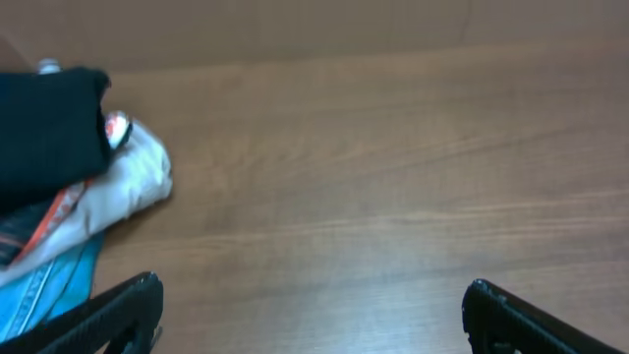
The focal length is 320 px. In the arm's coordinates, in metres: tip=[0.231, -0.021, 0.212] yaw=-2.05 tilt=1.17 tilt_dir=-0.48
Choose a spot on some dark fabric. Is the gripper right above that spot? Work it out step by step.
Dark fabric: at (55, 152)
Spot straight below the gripper: below the picture
Gap right in the picture ≈ -0.215 m
Gap up in the picture ≈ 0.149 m
Picture right, in the arm's axes = (cos(yaw), sin(yaw)) = (cos(-2.05), sin(-2.05)) = (-0.461, -0.887)
Picture up, in the arm's axes = (-sin(yaw), cos(yaw)) = (0.887, -0.461)
Move = gap right · picture right + gap up · picture up = -0.215 · (-0.461, -0.887) + 0.149 · (0.887, -0.461) = (0.231, 0.122) m
New position = tip + move = (0.231, -0.021) + (0.231, 0.122) = (0.462, 0.101) m
Distance to move = √(0.231² + 0.122²) = 0.261 m
Lined up (within 0.02 m)? 0.261 ≥ 0.02, so no
